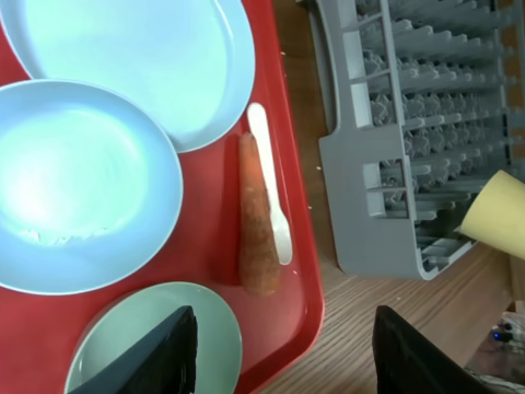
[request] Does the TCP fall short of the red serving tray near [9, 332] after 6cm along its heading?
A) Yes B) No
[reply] A
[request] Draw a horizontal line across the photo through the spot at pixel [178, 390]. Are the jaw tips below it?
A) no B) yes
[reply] A
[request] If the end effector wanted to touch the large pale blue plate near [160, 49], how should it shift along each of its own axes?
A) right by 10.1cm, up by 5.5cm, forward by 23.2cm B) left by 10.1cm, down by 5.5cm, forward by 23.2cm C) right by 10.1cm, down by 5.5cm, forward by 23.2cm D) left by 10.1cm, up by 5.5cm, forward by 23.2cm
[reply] D
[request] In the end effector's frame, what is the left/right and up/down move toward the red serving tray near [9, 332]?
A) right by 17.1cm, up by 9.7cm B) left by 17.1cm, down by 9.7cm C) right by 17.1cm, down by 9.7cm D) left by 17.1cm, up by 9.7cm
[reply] B
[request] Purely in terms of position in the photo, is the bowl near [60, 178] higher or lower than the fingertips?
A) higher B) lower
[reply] A
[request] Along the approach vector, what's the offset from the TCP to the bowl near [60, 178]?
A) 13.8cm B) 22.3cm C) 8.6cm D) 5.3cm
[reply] A
